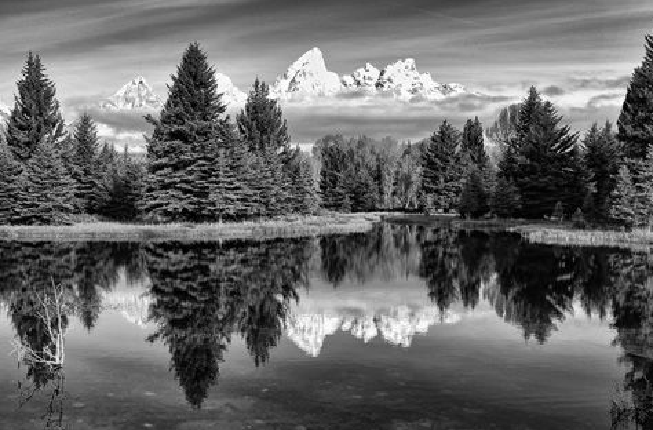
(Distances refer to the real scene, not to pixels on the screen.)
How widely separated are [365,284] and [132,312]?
37.5ft

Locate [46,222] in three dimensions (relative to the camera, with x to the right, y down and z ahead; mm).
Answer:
(-24647, 695, 59951)

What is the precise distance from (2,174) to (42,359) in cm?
5065

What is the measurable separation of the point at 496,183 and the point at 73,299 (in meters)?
60.5

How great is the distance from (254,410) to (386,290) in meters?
16.8

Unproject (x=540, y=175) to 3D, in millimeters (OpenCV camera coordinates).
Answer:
(23419, -4294, 71475)

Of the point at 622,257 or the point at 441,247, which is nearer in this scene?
the point at 622,257

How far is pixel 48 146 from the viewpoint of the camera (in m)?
60.2

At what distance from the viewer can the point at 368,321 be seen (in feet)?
69.8

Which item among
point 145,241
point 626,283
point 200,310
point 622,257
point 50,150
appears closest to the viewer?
point 200,310

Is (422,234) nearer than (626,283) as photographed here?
No

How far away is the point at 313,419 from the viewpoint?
1183 centimetres

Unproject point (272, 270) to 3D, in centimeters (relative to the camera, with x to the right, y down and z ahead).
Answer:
(-270, 279, 3318)

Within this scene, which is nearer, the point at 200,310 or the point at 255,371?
the point at 255,371

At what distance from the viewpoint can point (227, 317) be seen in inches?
835

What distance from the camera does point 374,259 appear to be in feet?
135

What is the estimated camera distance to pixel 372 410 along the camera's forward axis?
12374mm

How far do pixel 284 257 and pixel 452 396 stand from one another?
27.5 meters

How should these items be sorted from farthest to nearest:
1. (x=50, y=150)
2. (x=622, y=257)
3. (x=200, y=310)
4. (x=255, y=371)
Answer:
1. (x=50, y=150)
2. (x=622, y=257)
3. (x=200, y=310)
4. (x=255, y=371)

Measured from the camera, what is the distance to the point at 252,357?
16395 mm

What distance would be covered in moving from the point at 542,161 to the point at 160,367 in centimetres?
6273

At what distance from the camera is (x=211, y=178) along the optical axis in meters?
59.6

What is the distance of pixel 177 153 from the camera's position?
6116 cm
